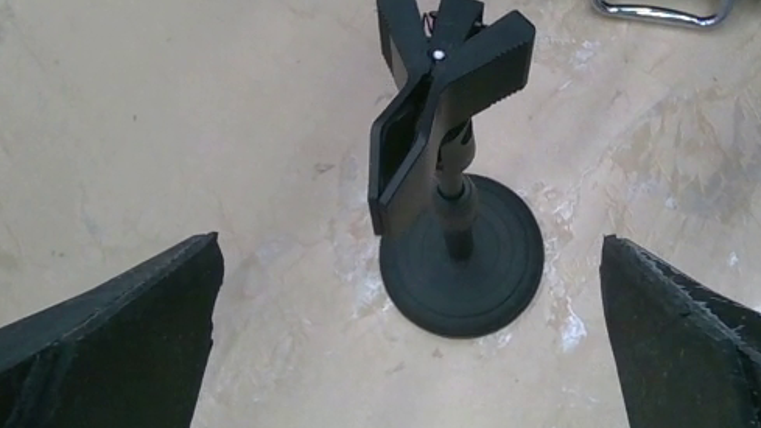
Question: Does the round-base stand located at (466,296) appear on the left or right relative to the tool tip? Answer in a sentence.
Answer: To center on the round-base stand located at (466,296), the arm must translate right.

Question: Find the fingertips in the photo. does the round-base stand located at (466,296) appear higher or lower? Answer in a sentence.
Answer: The round-base stand located at (466,296) is lower in the photo.

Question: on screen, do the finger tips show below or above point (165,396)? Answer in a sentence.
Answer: In the image, the finger tips are above point (165,396).

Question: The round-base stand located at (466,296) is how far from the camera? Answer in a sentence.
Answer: Relative to the camera, the round-base stand located at (466,296) sits at a depth of 42.7 cm.

